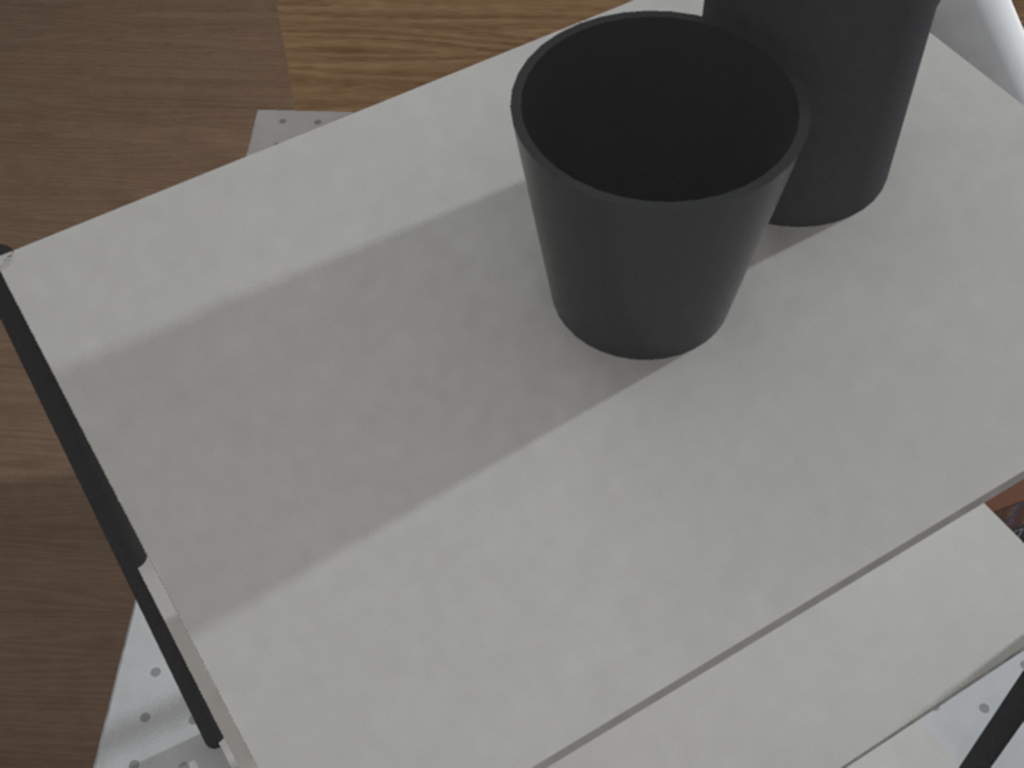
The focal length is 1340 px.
For pixel (740, 449) and pixel (988, 762), whose distance to the camera is larger? pixel (988, 762)
Estimate the distance between the camera and the cup at (659, 143). Give it in centimetres. 43.6
How far does the camera sit from pixel (523, 71) (centimetres)? 39.1
